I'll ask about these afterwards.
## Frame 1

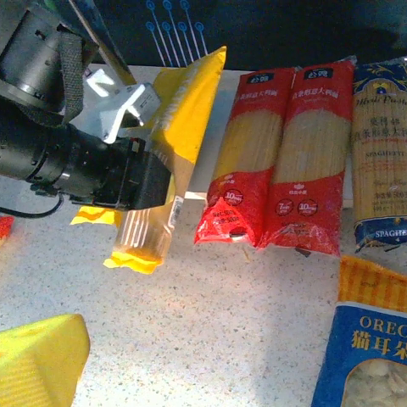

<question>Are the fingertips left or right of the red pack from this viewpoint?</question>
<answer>Left</answer>
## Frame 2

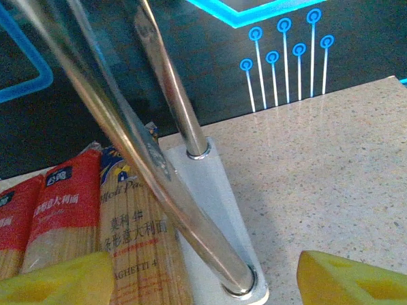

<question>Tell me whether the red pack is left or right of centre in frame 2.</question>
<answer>Left</answer>
